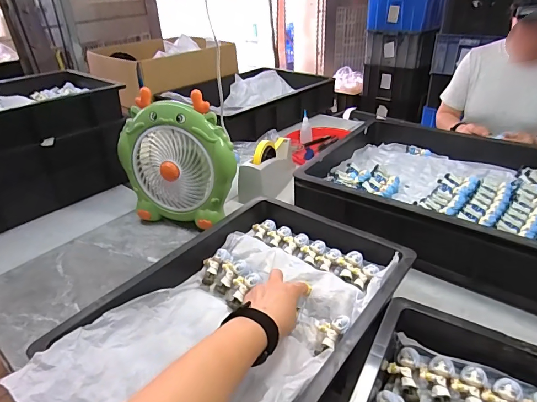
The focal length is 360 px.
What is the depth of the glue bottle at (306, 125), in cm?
118.3
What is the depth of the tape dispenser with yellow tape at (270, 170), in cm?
92.2
